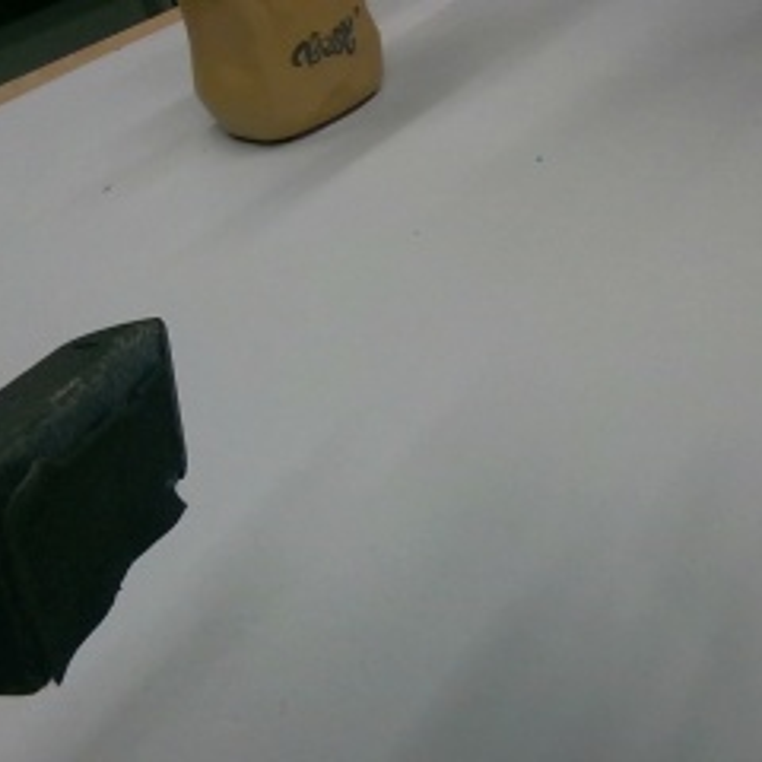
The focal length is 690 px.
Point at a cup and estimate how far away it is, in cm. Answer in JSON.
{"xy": [284, 61], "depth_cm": 27.3}
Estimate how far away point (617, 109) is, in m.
0.281
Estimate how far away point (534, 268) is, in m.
0.217
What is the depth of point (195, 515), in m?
0.167
